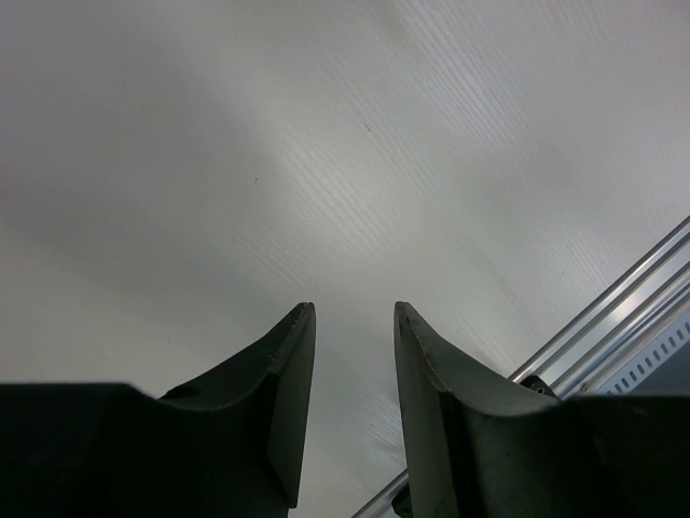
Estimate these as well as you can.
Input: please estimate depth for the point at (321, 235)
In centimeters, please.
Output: Estimated at 31.6 centimeters.
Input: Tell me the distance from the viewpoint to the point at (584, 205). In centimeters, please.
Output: The camera is 36.3 centimeters from the point at (584, 205).
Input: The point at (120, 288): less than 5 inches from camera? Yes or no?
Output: No.
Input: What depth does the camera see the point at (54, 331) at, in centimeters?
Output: About 29.3 centimeters from the camera.
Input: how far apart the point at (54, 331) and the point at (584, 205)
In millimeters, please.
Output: About 429 millimeters, straight-line.
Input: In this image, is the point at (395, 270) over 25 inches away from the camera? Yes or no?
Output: No.
